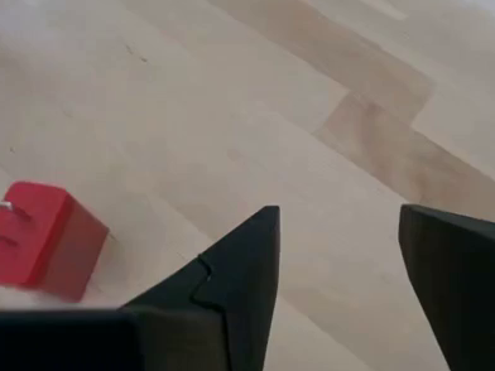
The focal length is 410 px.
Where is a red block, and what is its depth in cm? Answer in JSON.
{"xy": [37, 255], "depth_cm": 17.9}
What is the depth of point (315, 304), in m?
0.226
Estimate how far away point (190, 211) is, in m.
0.247
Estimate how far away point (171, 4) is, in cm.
32.6
